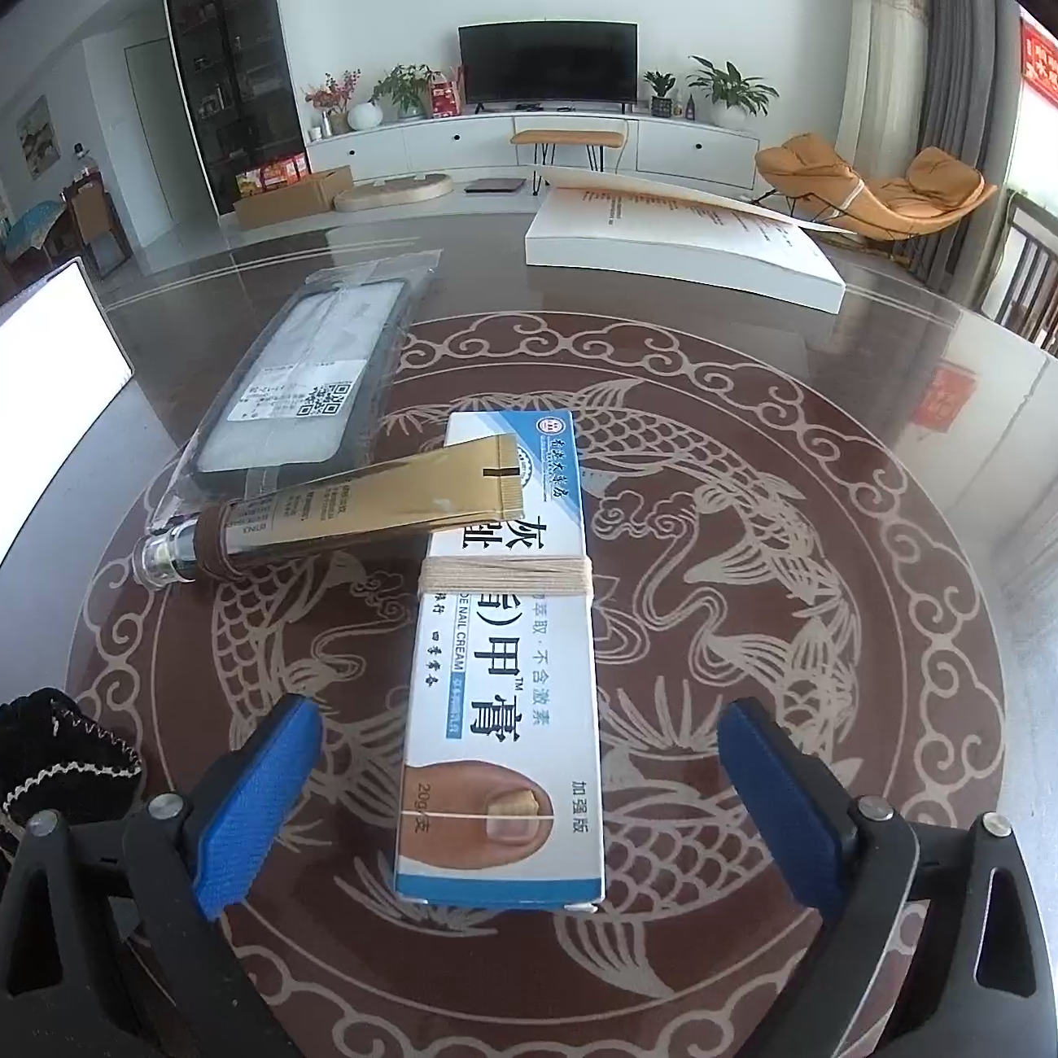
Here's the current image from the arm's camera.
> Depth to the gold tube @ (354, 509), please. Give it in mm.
approx. 132 mm
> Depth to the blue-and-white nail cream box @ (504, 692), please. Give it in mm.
approx. 106 mm
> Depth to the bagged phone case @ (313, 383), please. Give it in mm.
approx. 199 mm
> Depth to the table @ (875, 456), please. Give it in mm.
approx. 176 mm
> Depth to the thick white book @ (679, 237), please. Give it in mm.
approx. 253 mm
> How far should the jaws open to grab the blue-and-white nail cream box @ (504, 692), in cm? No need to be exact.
approx. 4 cm
